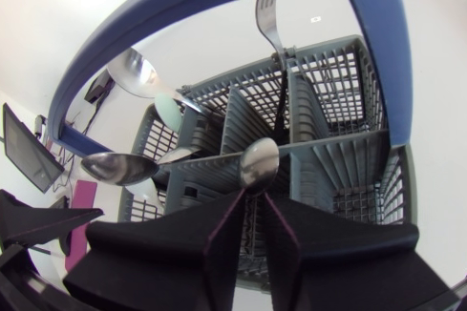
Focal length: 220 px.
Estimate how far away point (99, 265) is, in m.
0.034
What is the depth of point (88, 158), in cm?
10.1
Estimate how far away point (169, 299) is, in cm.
3.1
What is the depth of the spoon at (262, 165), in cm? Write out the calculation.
True span: about 2.0 cm
Edge pixels: (239, 165), (279, 165)
Apparent span = 279 - 239 = 40 px
Depth = focal length * true span / apparent span = 220 * 2.0 / 40 = 11.0 cm
